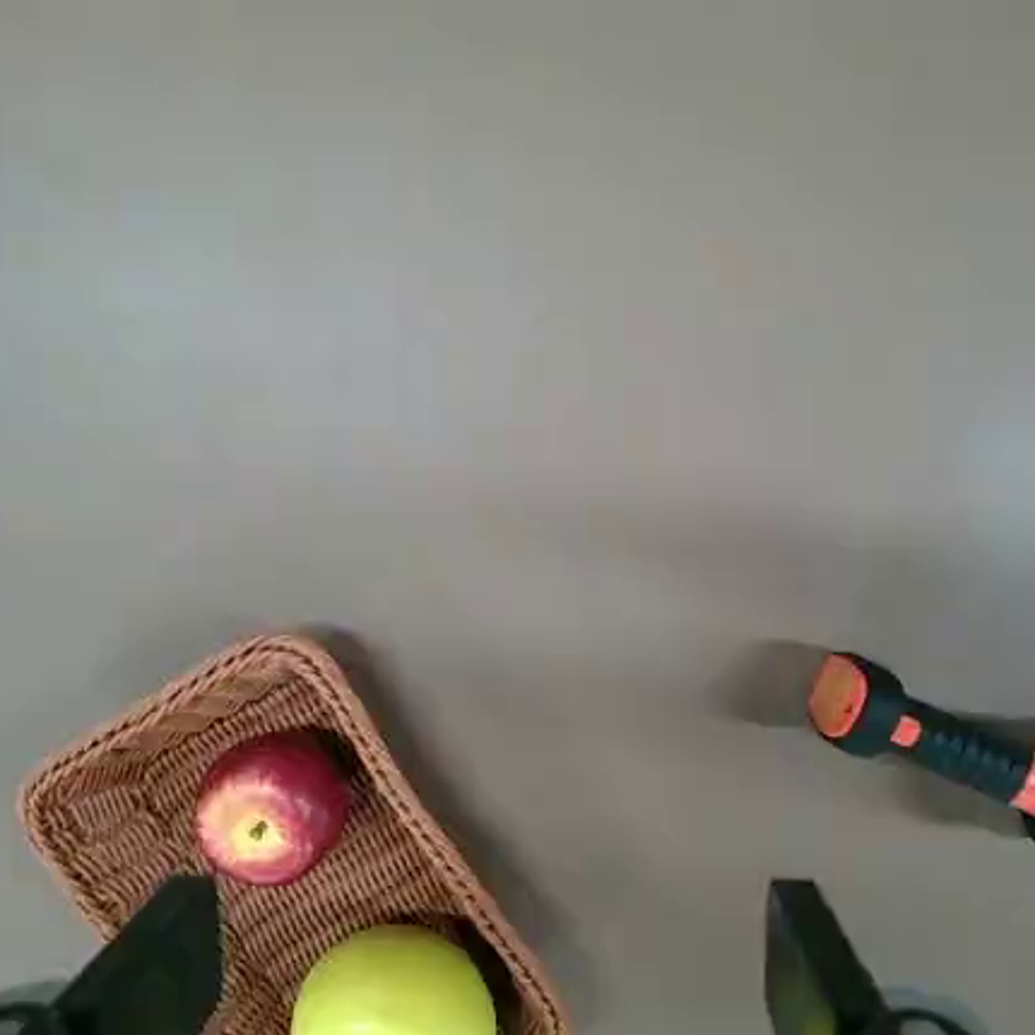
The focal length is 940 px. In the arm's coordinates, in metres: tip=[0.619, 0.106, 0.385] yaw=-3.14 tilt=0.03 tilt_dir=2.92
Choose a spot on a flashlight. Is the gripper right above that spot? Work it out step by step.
Flashlight: pixel (978, 764)
Where the gripper would land: (524, 590)
Offset right in the image ≈ 0.238 m
Offset up in the image ≈ -0.084 m
Image right, in the arm's axes = (cos(yaw), sin(yaw)) = (cos(-3.14), sin(-3.14)) = (-1.000, -0.002)
Image up, in the arm's axes = (-sin(yaw), cos(yaw)) = (0.002, -1.000)
Move = offset right * image right + offset up * image up = 0.238 * (-1.000, -0.002) + (-0.084) * (0.002, -1.000) = (-0.238, 0.084) m
New position = tip + move = (0.619, 0.106) + (-0.238, 0.084) = (0.381, 0.190) m
Length of the move = sqrt((-0.238)^2 + 0.084^2) = 0.252 m
Lined up (within 0.02 m)? 0.252 >= 0.02, so no
